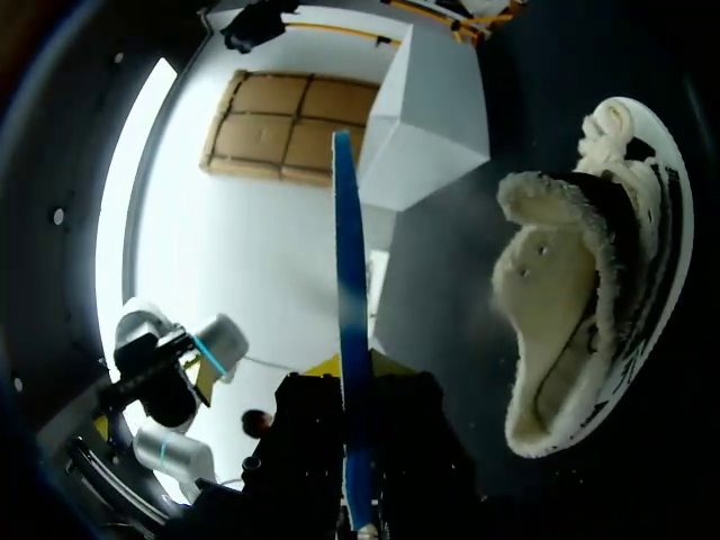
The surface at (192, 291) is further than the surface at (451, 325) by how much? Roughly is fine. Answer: Looks like 104 centimetres.
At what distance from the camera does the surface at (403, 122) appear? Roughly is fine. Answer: Depth: 25 centimetres.
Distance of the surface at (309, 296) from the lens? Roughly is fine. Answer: 149 centimetres or so.
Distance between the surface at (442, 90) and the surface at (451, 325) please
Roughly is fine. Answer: Roughly 35 centimetres in a straight line.
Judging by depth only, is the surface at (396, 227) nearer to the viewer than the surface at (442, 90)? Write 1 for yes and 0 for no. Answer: 0
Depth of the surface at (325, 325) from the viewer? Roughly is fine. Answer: The camera is 153 centimetres from the surface at (325, 325).
